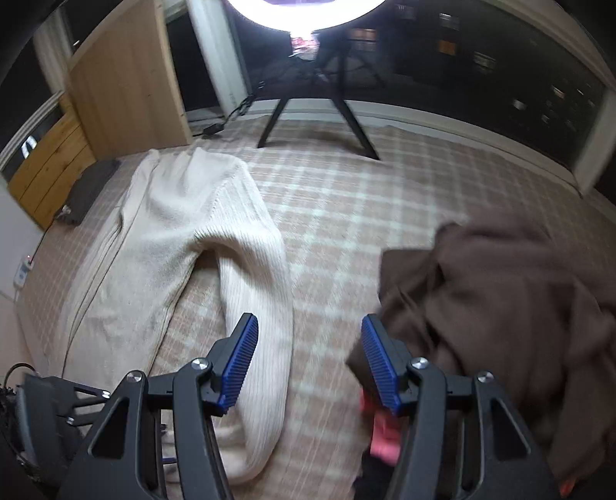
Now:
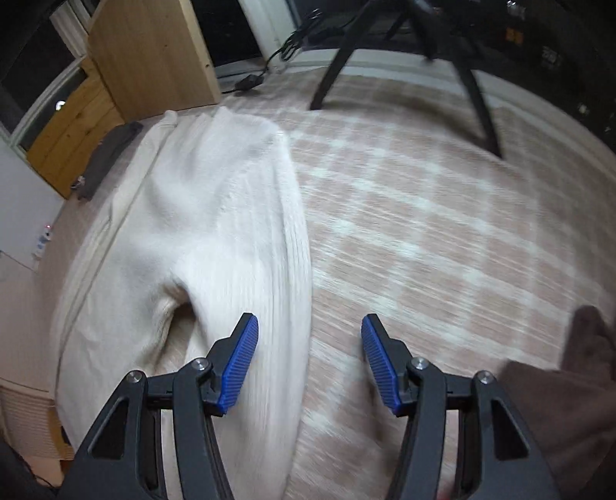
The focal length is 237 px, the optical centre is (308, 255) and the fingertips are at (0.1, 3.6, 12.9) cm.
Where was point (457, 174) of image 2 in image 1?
[347, 173]
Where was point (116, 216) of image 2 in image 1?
[125, 223]
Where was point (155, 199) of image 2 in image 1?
[158, 209]
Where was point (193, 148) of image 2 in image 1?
[182, 175]
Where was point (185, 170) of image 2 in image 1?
[180, 189]
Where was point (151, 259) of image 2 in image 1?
[162, 248]
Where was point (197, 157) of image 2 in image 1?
[187, 180]
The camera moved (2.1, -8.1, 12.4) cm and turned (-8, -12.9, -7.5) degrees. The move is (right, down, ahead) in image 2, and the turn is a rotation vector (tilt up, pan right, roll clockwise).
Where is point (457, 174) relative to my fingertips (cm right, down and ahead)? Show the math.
Same point in image 1: (347, 173)
Lens distortion: too large to triangulate
Depth by eye ≈ 16.3 cm
Right of the camera ≈ 12.6 cm
Down from the camera ≈ -6.8 cm
Offset = (right, down, depth) - fingertips = (12.6, -6.8, 16.3) - (0.1, 3.6, 12.9) = (12.5, -10.4, 3.4) cm
Would the fingertips close on that exact spot? no
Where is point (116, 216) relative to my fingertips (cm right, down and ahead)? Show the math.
Same point in image 1: (125, 223)
Lens distortion: significant, but it mostly cancels in the depth
Corrected for the turn = (125, 223) rotated by (8, 12.9, 7.5) degrees = (201, 177)
Shift in x = 201 - 116 = 85 px
Pixels from centre = 201 - 308 = -107 px
Depth = (focal length · move right - pixels from centre · move ahead) / shift = (237 · 2.1 - (-107) · 12.4) / 85 = (497.7 - (-1326.8)) / 85 = 1824.5 / 85 = 21.5 cm
Right of the camera ≈ -23.4 cm
Down from the camera ≈ -4.8 cm
Offset = (right, down, depth) - fingertips = (-23.4, -4.8, 21.5) - (0.1, 3.6, 12.9) = (-23.5, -8.4, 8.6) cm
Would the fingertips close on that exact spot? no
